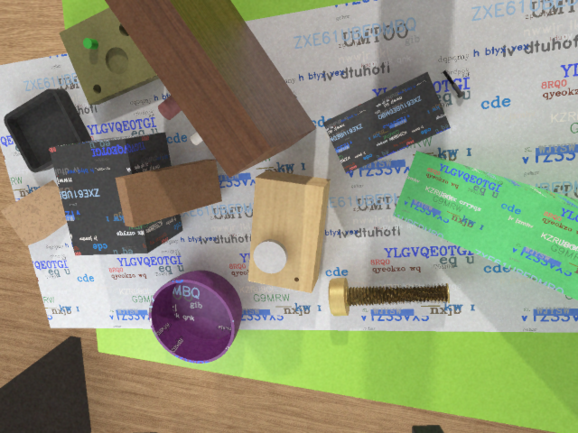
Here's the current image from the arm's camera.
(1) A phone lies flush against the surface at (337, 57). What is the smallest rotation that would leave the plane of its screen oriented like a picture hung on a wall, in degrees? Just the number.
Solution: 90
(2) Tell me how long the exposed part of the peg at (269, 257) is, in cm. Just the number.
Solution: 0.7
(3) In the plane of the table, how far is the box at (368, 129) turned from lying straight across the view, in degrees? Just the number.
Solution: 26
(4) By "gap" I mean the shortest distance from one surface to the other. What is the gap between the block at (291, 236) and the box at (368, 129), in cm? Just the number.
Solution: 2.5
